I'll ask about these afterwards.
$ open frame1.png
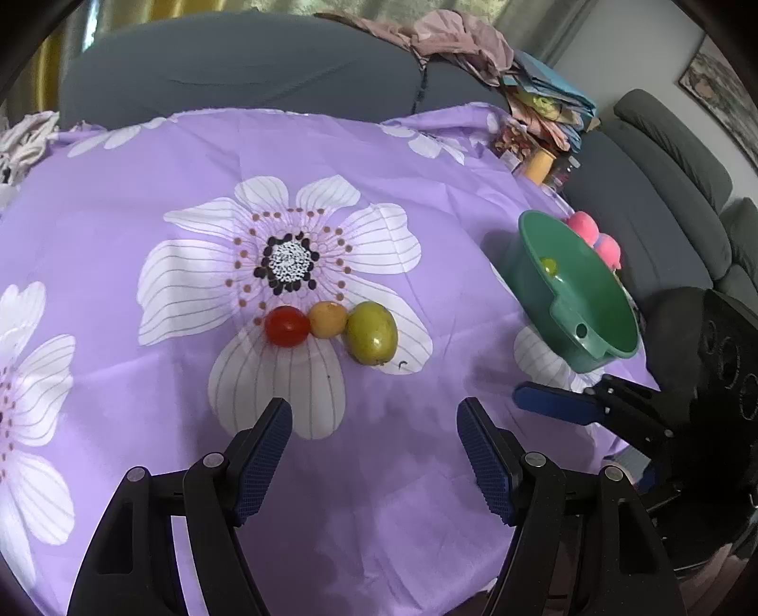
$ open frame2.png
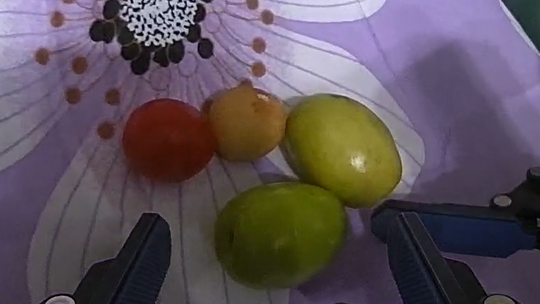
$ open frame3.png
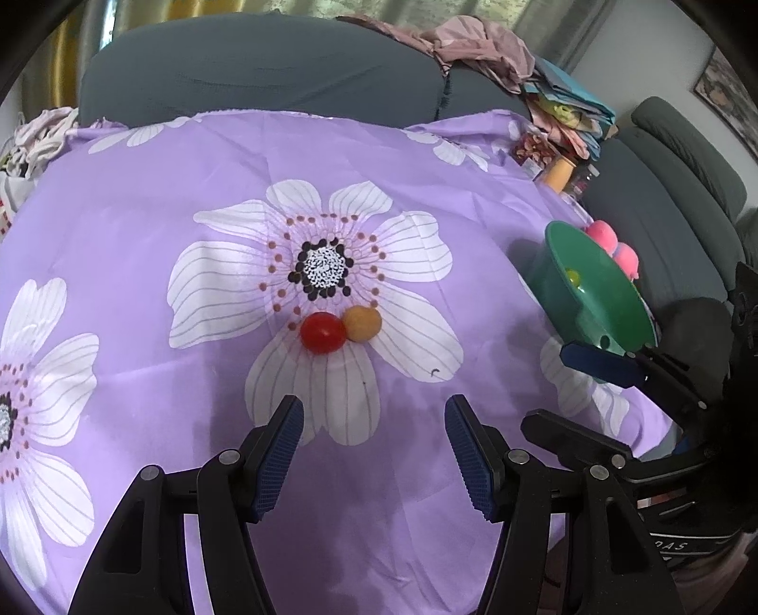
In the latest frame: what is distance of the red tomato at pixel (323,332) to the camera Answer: 0.179 m
